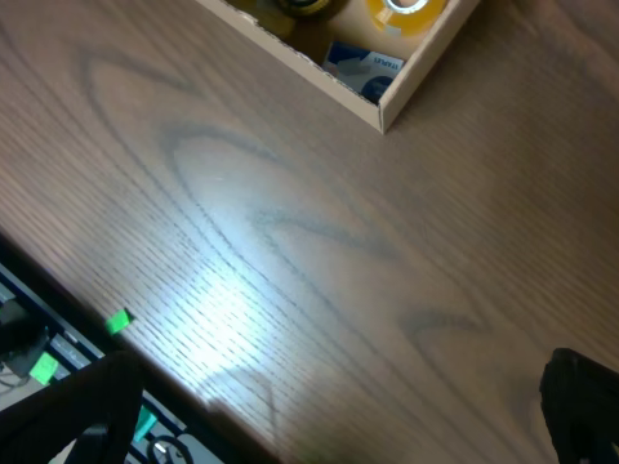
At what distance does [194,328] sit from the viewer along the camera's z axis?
345 mm

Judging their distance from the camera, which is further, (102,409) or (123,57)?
(123,57)

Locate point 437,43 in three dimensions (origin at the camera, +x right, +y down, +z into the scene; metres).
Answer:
(0.071, -0.105, 0.227)

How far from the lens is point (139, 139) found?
0.336 meters

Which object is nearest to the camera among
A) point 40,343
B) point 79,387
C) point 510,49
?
point 79,387

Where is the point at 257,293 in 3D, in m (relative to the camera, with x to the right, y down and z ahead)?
(-0.040, 0.048, 0.332)

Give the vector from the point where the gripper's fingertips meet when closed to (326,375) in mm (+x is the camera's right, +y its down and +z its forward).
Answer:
(8, 79, 234)

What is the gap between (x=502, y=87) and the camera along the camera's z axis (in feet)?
0.929

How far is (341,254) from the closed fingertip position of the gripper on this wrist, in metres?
0.223

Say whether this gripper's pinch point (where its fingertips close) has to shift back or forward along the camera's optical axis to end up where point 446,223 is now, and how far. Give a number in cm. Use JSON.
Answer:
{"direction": "forward", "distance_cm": 20.5}

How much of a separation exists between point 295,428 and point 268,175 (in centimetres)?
20.3

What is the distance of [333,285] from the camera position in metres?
0.320

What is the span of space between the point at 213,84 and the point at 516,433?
35.1 cm

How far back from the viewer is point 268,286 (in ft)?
1.082

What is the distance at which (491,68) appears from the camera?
0.929ft

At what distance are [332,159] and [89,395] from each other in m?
0.253

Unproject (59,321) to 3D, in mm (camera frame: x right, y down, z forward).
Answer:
(-198, 71, 344)

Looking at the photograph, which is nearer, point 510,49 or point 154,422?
point 510,49

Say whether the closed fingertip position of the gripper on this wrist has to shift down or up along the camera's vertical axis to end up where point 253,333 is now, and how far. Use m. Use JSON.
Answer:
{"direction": "down", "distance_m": 0.046}

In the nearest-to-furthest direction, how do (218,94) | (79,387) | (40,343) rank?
(79,387)
(218,94)
(40,343)

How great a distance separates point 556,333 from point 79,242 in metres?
0.380

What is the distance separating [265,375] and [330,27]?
270 mm

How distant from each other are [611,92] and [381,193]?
0.563 ft

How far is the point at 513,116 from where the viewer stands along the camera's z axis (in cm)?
28.4

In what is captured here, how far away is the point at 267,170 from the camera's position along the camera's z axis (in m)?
0.320

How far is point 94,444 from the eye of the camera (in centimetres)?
8.5

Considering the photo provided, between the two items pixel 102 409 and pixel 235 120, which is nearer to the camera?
pixel 102 409
